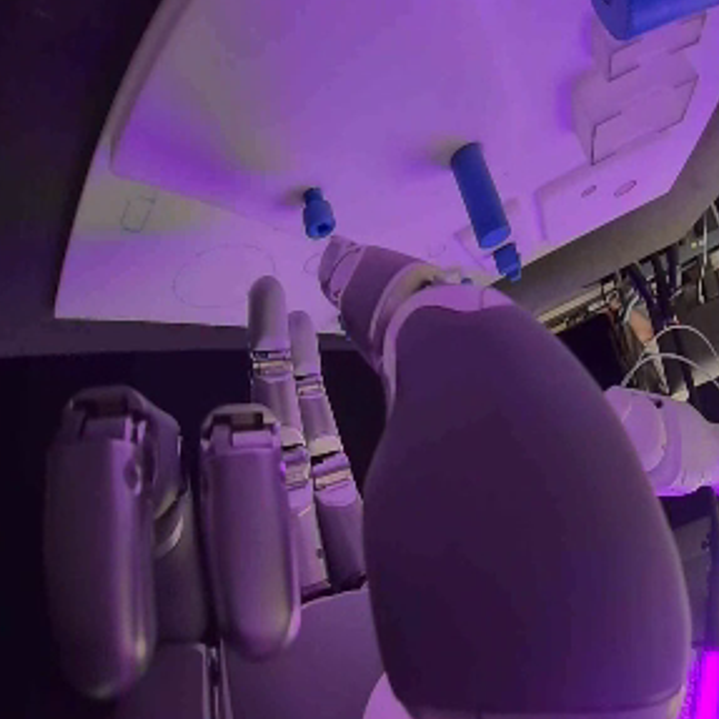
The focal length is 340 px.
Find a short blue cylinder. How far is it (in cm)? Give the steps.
Position in the image: (474, 179)
Endpoints: (463, 148), (496, 243)
Span in the image = √((496 - 463)² + (243 - 148)²) = 101 px
Actual span ≈ 4.3 cm
Depth = focal length × actual span / span in the image = 340 × 4.3 / 101 = 14.5 cm
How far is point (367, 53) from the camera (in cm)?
9.4
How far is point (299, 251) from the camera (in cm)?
19.3
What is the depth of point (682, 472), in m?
0.326
